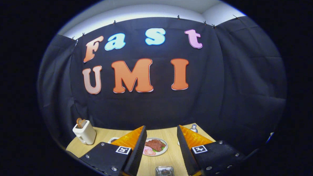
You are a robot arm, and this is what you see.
From the viewpoint of this photo, the small dish at column 112, row 139 is 51.3 centimetres away.
The photo places the surface at column 212, row 132 at a depth of 70.6 centimetres.
The range from the camera to the small silver-capped shaker at column 194, row 128 is 40.8 centimetres.
Of the white plate at column 165, row 149 and the surface at column 100, row 125, the more distant from the viewpoint is the surface at column 100, row 125.
The Euclidean distance from the white plate at column 165, row 149 to the small silver-capped shaker at column 194, row 128 measures 23.7 centimetres.
